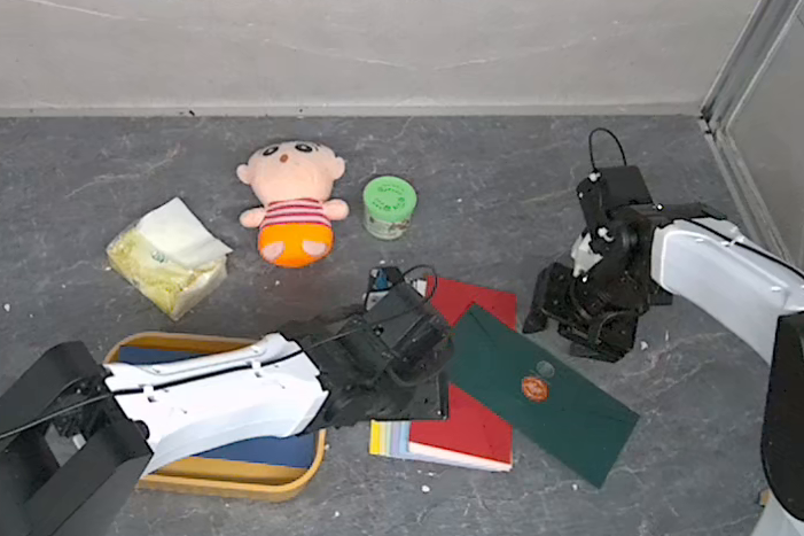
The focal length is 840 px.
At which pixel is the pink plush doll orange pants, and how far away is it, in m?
(294, 177), 1.050 m
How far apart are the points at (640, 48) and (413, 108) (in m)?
0.328
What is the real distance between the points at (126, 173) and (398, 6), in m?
0.436
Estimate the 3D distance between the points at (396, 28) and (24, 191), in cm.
55.7
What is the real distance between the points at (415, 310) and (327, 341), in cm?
7.7
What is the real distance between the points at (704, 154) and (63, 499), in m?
1.071
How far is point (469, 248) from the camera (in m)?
1.081
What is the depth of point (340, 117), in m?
1.229
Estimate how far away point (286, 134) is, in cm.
121.1
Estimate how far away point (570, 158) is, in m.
1.178
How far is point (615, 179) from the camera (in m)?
0.806
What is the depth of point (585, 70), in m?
1.206
